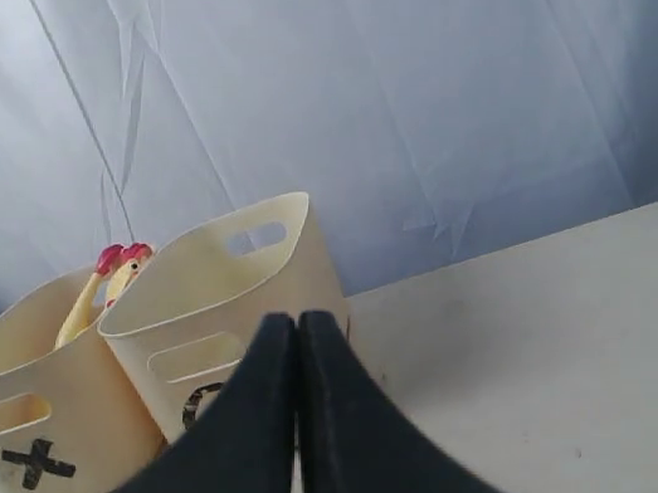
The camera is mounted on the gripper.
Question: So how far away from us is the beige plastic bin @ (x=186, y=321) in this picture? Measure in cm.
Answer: ~45.5 centimeters.

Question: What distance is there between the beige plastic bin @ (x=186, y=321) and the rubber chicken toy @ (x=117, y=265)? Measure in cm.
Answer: ~29.4 centimeters.

